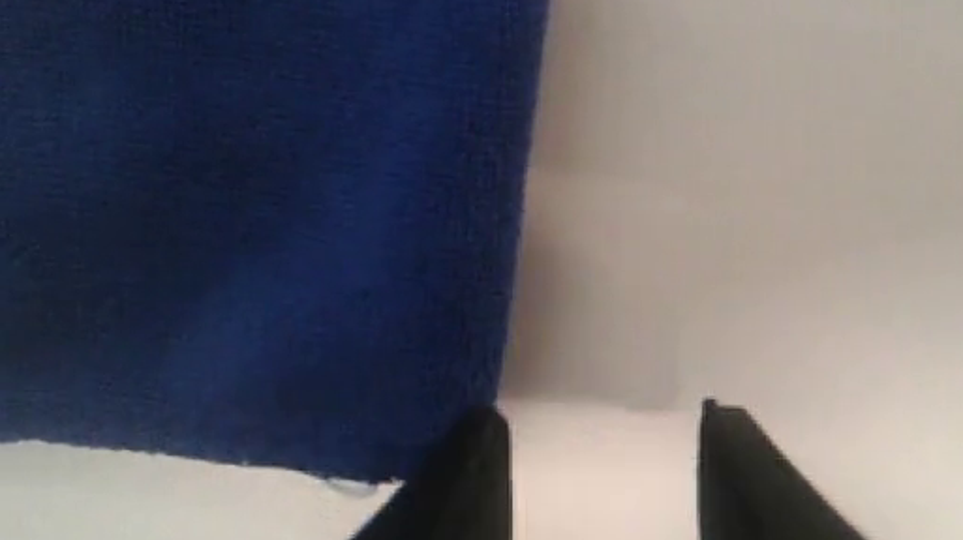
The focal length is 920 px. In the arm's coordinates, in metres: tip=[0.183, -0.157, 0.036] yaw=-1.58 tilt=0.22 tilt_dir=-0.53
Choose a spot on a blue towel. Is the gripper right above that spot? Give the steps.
Blue towel: pixel (267, 25)
Spot straight below the gripper: (589, 421)
Offset right in the image ≈ -0.042 m
Offset up in the image ≈ 0.058 m
Image right, in the arm's axes = (cos(yaw), sin(yaw)) = (cos(-1.58), sin(-1.58)) = (-0.009, -1.000)
Image up, in the arm's axes = (-sin(yaw), cos(yaw)) = (1.000, -0.009)
Move = offset right × image right + offset up × image up = -0.042 × (-0.009, -1.000) + 0.058 × (1.000, -0.009) = (0.058, 0.041) m
Target = tip + move = (0.183, -0.157) + (0.058, 0.041) = (0.241, -0.116) m
Length of the move = √(0.058² + 0.041²) = 0.071 m
Lined up (within 0.02 m)? 0.071 ≥ 0.02, so no
